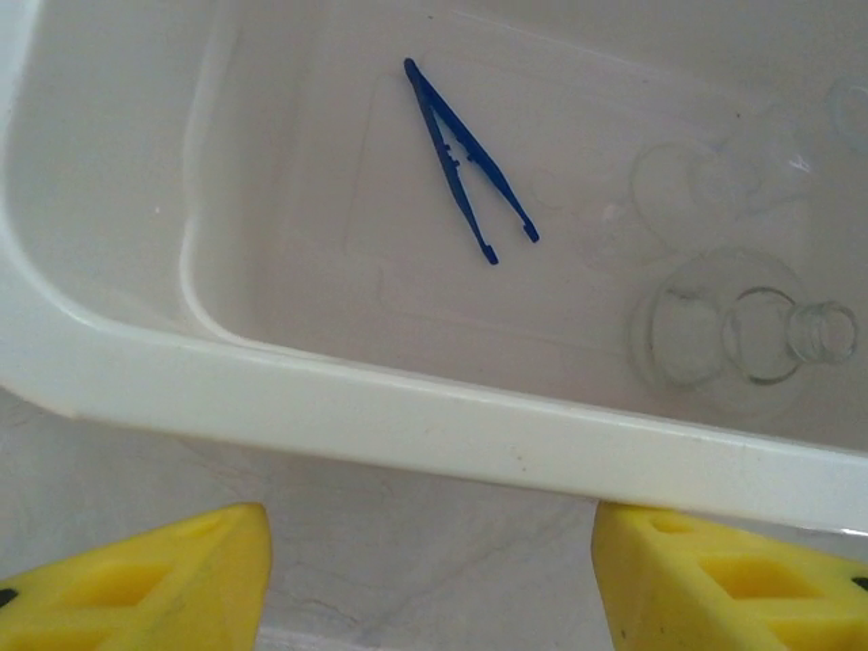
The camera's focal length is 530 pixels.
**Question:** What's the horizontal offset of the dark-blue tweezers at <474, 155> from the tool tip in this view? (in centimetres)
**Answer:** Roughly 2.3 centimetres to the right.

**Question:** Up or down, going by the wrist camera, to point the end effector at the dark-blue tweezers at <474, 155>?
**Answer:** Should be up.

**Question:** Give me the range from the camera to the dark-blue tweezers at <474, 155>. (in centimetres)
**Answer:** Looks like 26.3 centimetres.

